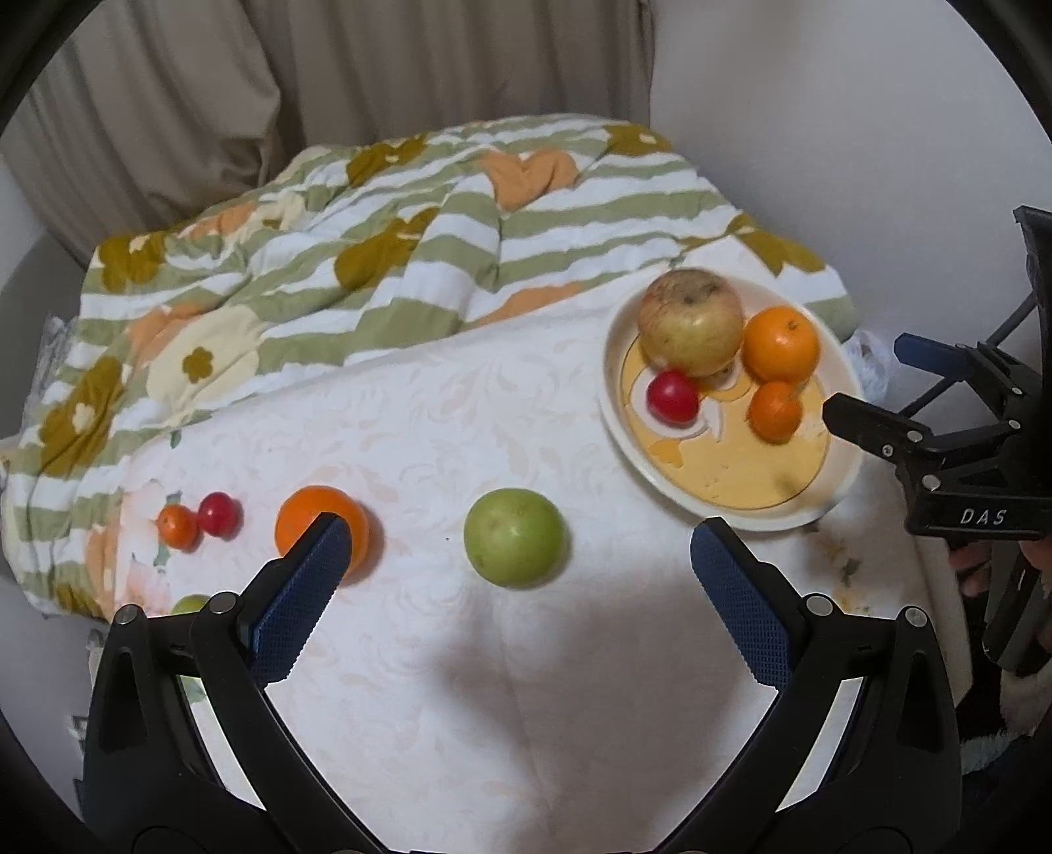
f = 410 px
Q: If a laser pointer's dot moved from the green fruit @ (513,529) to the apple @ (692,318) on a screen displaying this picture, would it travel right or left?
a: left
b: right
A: b
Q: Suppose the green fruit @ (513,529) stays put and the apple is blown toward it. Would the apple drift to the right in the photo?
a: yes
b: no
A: b
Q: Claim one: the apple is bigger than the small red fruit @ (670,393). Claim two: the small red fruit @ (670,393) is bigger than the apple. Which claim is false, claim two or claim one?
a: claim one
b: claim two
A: b
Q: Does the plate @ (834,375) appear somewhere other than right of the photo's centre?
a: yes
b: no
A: b
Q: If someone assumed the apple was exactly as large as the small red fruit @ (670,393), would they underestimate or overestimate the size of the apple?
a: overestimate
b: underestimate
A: b
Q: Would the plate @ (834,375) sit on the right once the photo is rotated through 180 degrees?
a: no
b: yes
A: a
